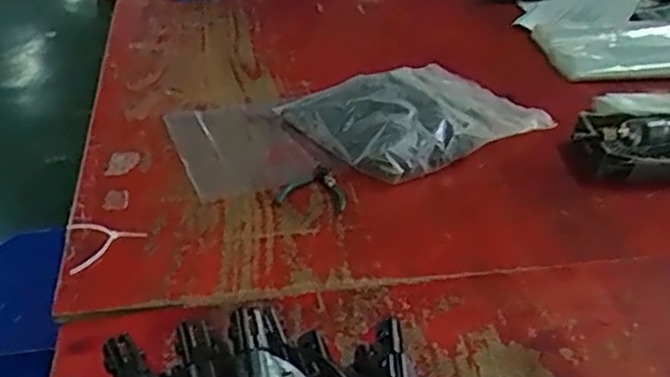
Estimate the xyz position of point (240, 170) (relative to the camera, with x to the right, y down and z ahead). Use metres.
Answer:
(-0.143, -0.027, 1.069)

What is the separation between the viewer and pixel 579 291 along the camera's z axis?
84.7 centimetres

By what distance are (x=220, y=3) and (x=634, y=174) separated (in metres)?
0.972

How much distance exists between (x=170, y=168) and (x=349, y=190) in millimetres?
273

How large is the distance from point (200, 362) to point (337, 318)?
0.245m

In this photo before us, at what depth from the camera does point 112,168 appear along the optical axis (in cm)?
105.5

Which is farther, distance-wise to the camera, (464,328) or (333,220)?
(333,220)

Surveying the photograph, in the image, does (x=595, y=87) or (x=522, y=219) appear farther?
(x=595, y=87)

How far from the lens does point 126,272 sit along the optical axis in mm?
878

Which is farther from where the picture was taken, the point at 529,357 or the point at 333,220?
the point at 333,220

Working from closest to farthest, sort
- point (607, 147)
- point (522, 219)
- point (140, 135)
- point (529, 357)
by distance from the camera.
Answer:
point (529, 357), point (522, 219), point (607, 147), point (140, 135)

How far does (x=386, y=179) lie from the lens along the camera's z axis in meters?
1.045

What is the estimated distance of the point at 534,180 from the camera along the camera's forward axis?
42.25 inches

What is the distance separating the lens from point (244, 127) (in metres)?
1.160

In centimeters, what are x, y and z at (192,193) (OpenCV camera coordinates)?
(-20.1, 0.8, 100.2)

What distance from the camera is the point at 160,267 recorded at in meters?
0.884

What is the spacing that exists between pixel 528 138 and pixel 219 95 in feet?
1.783

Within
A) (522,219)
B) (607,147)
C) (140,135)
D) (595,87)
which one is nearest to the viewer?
(522,219)

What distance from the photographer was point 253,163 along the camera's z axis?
1.084 metres

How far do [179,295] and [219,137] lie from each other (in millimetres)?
364

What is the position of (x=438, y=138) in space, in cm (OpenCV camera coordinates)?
(15.5, -7.6, 106.1)

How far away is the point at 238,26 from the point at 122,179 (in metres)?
0.589

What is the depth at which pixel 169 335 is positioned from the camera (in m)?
0.776
